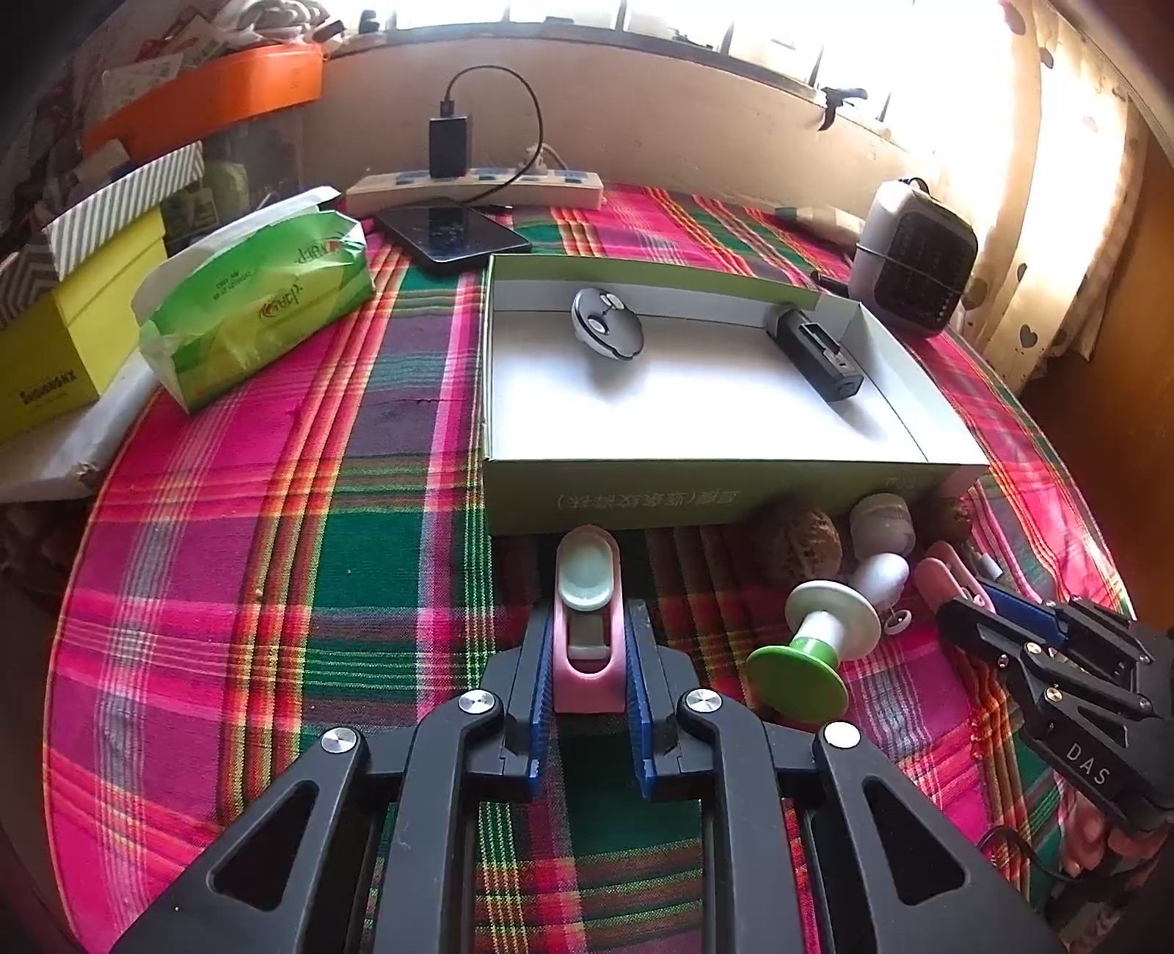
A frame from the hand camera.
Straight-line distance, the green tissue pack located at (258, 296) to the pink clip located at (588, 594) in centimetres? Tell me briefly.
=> Straight line: 21.9 cm.
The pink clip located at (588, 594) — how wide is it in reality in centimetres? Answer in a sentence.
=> It's about 1.7 cm across.
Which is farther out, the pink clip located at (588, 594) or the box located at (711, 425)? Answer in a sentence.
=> The box is the more distant one.
